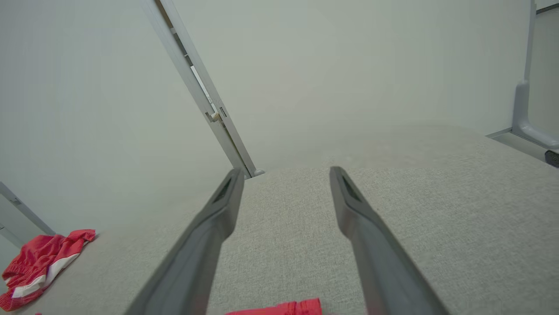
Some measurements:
the point at (175, 63) depth estimate (centimeters) = 66
camera-to-point at (369, 231) distance (centimeters) = 7
depth to the point at (473, 101) (centimeters) = 70
the point at (192, 210) camera distance (centimeters) = 47
farthest of the point at (69, 267) and the point at (324, 195) = point at (69, 267)
the point at (189, 210) depth value (centimeters) = 47
